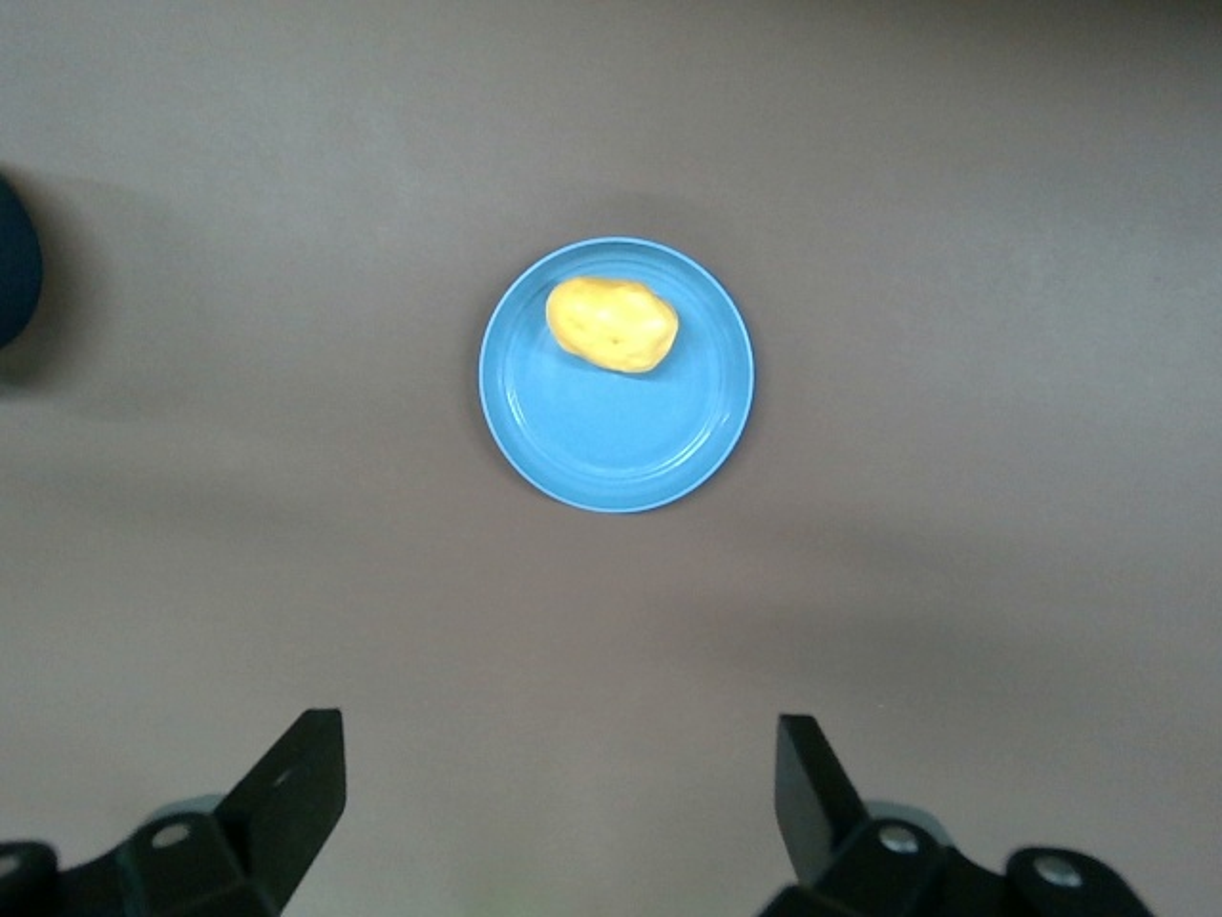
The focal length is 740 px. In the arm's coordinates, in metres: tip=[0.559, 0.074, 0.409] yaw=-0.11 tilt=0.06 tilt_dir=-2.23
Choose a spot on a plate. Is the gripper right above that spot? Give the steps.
Plate: at (604, 440)
Where the gripper would land: (612, 453)
Error right in the picture ≈ -0.006 m
Error up in the picture ≈ 0.009 m
Picture right, in the arm's axes = (cos(yaw), sin(yaw)) = (cos(-0.11), sin(-0.11)) = (0.994, -0.110)
Picture up, in the arm's axes = (-sin(yaw), cos(yaw)) = (0.110, 0.994)
Move = error right * picture right + error up * picture up = -0.006 * (0.994, -0.110) + 0.009 * (0.110, 0.994) = (-0.005, 0.010) m
New position = tip + move = (0.559, 0.074) + (-0.005, 0.010) = (0.554, 0.084) m
Distance to move = sqrt((-0.005)^2 + 0.010^2) = 0.011 m
Lined up (within 0.02 m)? 0.011 < 0.02, so yes
